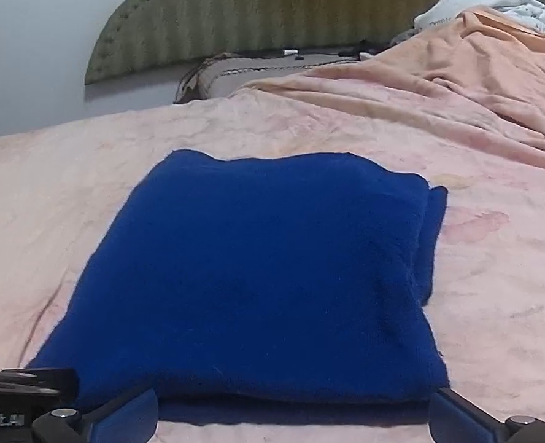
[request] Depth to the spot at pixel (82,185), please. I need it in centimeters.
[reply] roughly 47.6 centimeters
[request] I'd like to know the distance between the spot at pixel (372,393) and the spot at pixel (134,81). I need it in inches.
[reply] roughly 58.8 inches
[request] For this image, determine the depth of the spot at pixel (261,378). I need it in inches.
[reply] roughly 7.3 inches
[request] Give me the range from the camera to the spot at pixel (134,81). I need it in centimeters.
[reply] roughly 146.3 centimeters
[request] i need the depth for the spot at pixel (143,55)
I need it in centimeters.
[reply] roughly 141.0 centimeters
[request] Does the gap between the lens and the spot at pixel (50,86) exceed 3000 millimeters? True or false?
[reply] false
